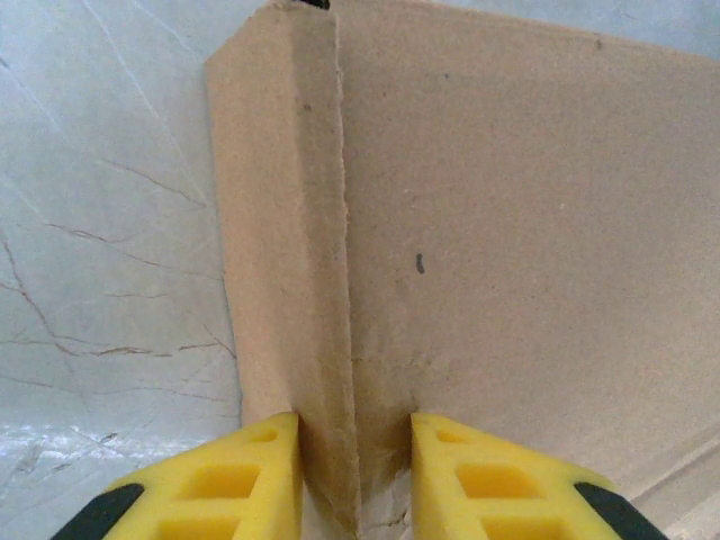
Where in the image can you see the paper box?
(506, 225)

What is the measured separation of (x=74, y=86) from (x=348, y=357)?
3.08 inches

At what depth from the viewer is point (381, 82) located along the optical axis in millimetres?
82

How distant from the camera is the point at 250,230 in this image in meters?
0.095

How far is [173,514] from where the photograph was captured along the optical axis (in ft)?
0.188

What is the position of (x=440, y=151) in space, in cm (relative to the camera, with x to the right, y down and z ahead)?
(1.8, -2.5, 9.3)

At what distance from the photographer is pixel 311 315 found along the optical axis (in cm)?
7.9

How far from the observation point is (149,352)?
0.355 ft

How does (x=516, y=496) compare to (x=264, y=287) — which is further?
(x=264, y=287)

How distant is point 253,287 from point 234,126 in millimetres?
35

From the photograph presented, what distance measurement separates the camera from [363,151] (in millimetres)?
83

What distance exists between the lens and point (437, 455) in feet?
0.247

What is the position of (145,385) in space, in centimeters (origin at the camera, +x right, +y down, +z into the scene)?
(-5.2, 2.8, 10.9)

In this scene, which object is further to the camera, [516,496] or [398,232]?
[398,232]

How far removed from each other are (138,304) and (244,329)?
1.00 inches

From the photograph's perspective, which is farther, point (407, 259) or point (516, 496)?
point (407, 259)

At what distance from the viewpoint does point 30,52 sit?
8.5 centimetres
